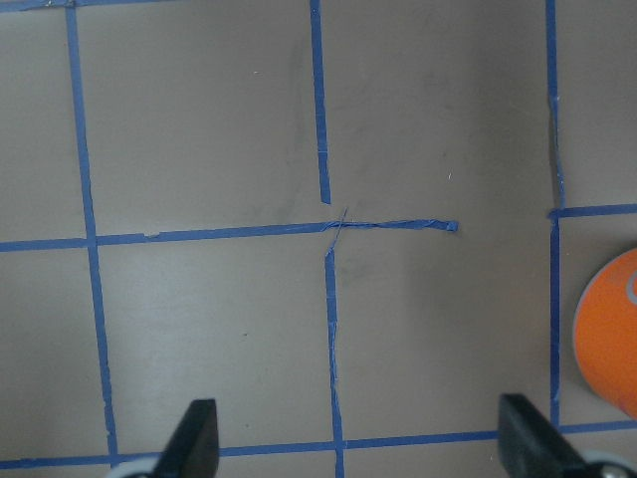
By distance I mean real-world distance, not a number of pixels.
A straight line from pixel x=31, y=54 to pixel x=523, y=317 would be 22.5 inches long.
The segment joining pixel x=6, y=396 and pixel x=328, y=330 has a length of 13.9 inches.
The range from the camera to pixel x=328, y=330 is 19.3 inches.
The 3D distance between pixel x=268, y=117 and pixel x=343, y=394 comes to 11.9 inches.
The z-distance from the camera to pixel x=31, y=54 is 18.1 inches.
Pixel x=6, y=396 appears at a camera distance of 19.3 inches.
